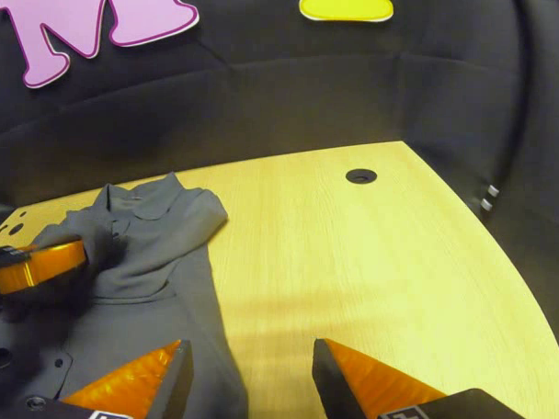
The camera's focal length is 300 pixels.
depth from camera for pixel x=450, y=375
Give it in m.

The camera is separated from pixel x=450, y=375 by 0.196 m.

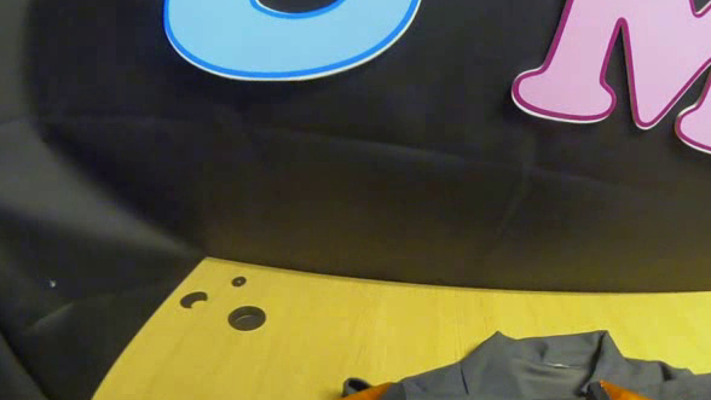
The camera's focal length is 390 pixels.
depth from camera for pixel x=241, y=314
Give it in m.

The camera is separated from pixel x=241, y=314 by 0.531 m.

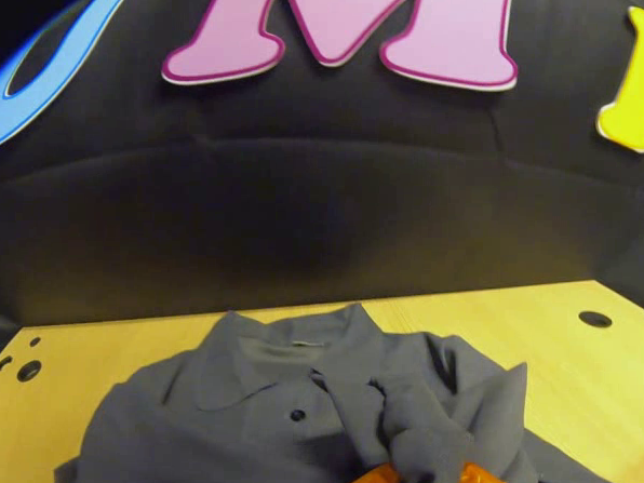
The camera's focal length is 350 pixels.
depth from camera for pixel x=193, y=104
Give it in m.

The camera is separated from pixel x=193, y=104 by 0.315 m.

